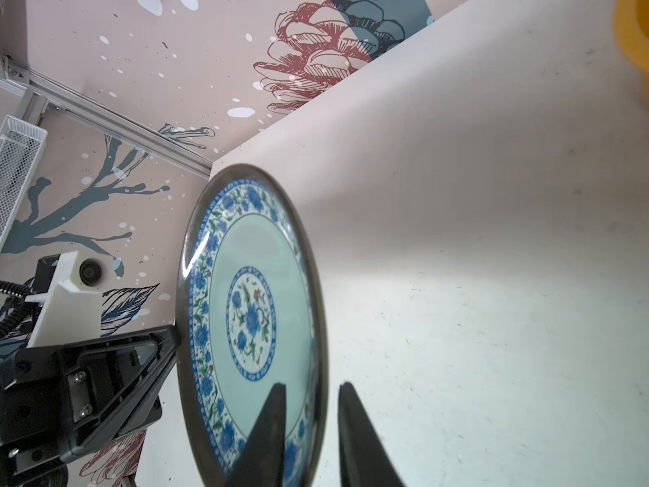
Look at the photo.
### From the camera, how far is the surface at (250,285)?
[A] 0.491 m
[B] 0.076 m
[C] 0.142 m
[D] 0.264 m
C

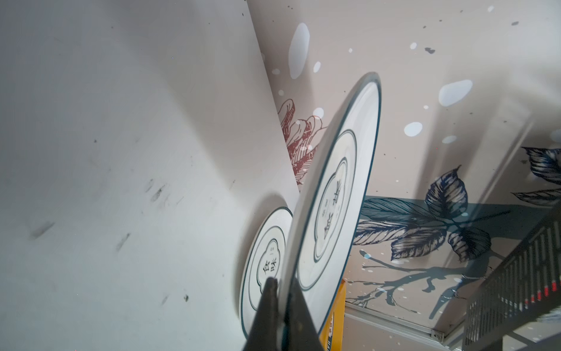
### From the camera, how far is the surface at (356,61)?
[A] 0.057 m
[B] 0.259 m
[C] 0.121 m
B

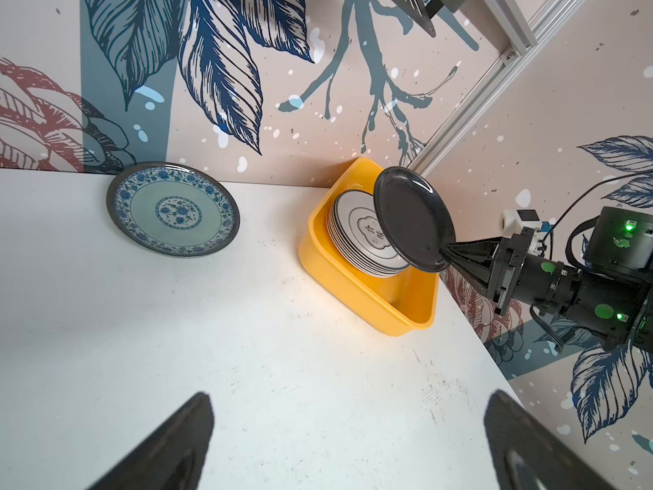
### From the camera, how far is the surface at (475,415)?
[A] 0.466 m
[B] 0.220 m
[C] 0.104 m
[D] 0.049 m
A

